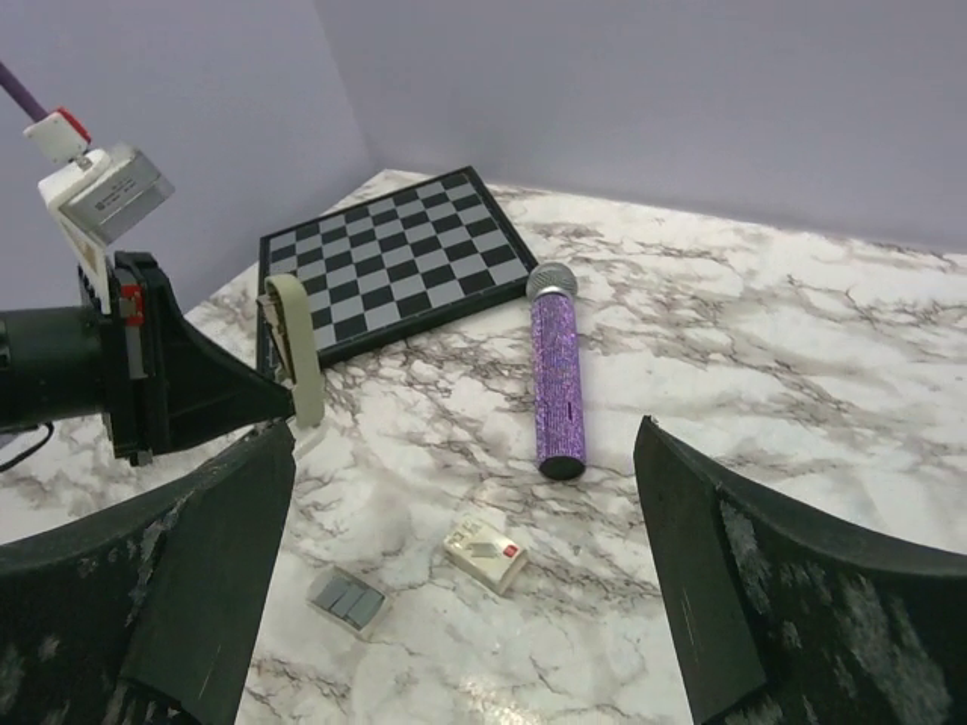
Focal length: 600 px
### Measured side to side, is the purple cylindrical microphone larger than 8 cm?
No.

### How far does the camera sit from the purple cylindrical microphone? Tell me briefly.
About 56.7 cm from the camera.

